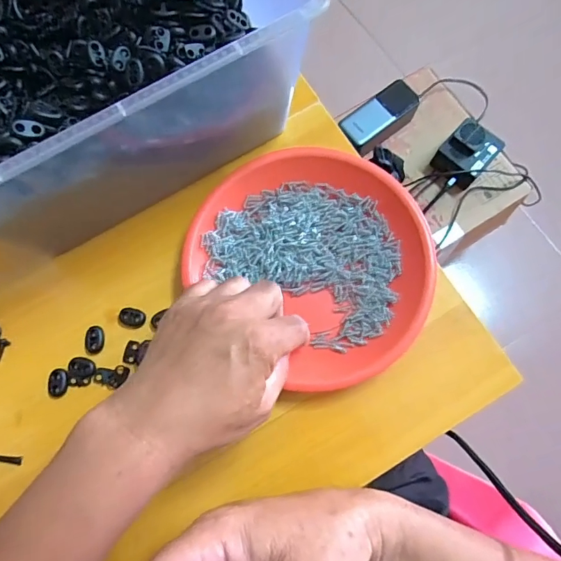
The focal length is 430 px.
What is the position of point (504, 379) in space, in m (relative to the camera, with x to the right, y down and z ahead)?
(0.172, 0.076, 0.328)

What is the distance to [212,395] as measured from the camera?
0.238 m

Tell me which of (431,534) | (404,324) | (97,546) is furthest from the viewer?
(404,324)

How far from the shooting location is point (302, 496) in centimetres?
22.4

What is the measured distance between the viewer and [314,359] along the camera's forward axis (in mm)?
334

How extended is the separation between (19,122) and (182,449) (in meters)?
0.250

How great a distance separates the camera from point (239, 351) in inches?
9.69

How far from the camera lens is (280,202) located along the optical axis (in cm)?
36.5

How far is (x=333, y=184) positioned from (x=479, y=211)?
38.5cm

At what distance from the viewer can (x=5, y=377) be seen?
1.144ft

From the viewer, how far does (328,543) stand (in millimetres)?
202

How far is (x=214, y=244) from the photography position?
35.4 cm

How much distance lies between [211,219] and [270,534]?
0.772ft

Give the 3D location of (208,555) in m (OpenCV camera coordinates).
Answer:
(-0.033, 0.124, 0.194)

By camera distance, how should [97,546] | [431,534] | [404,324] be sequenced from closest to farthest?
[97,546] < [431,534] < [404,324]

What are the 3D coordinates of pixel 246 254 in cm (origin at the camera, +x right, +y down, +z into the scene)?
(-2.9, -2.2, 35.5)

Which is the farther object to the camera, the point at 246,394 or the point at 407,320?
the point at 407,320

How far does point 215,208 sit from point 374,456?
9.29 inches

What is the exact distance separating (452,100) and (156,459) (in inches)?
27.84

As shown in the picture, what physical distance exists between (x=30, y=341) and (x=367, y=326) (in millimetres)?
277

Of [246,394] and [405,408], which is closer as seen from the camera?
[246,394]

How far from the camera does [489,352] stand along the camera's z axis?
13.22 inches
